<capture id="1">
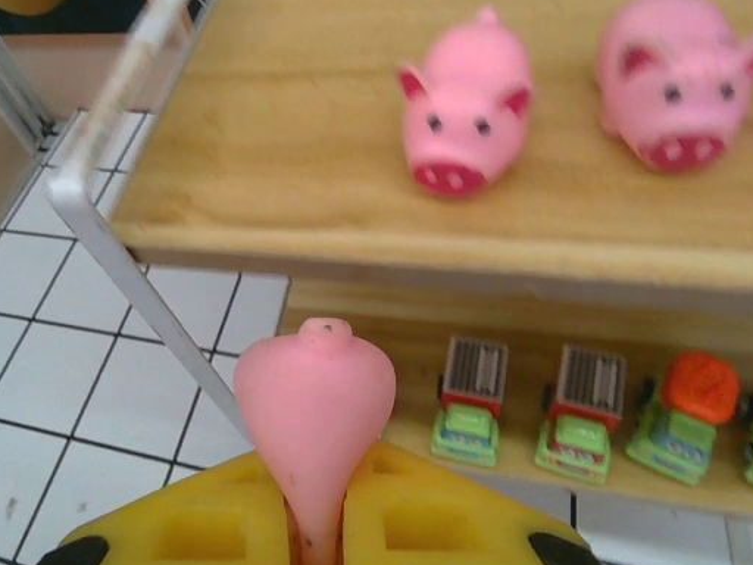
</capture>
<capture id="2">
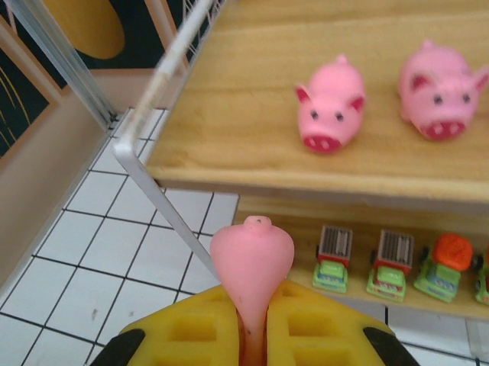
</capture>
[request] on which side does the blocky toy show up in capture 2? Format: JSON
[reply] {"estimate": "right"}
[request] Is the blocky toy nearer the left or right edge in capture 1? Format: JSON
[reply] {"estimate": "right"}
